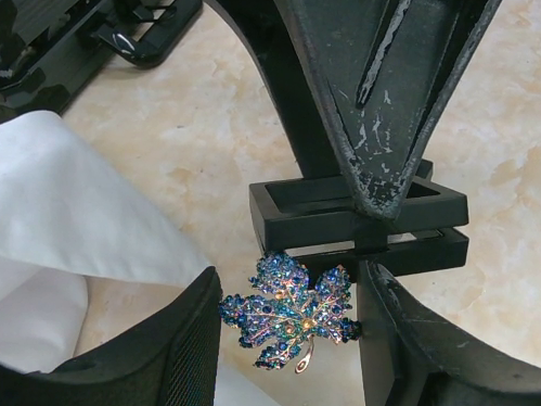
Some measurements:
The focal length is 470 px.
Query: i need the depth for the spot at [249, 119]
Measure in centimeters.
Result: About 39.7cm.
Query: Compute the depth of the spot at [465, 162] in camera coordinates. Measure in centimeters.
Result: About 32.9cm.
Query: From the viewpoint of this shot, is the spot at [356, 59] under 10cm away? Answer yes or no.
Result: No.
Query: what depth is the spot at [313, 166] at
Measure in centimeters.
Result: About 21.3cm.
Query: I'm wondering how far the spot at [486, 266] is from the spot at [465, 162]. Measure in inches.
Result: About 3.4in.
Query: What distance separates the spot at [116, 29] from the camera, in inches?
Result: About 18.1in.
